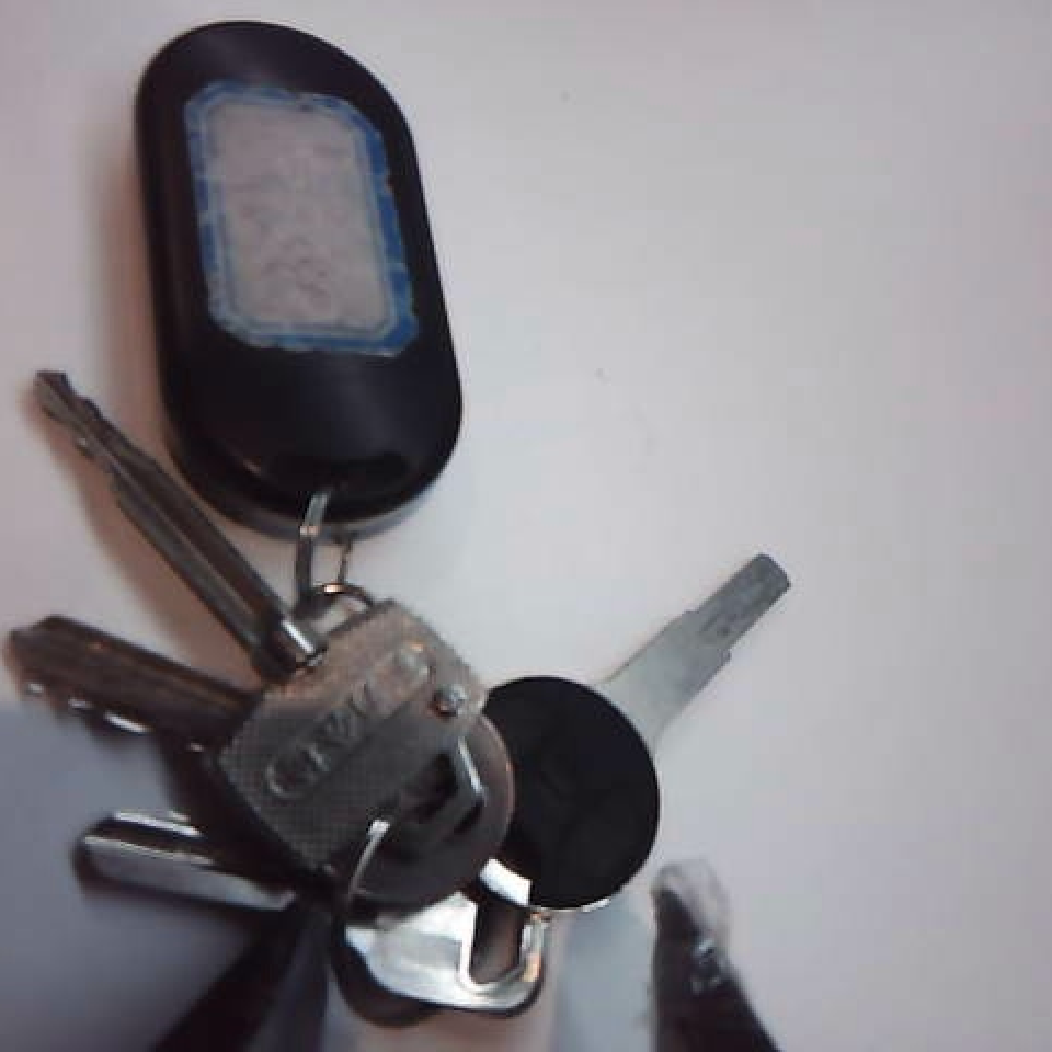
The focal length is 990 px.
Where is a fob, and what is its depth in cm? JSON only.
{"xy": [305, 356], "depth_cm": 11.0}
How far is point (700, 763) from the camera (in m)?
0.126
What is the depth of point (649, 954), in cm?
11.4
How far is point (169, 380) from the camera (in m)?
0.108
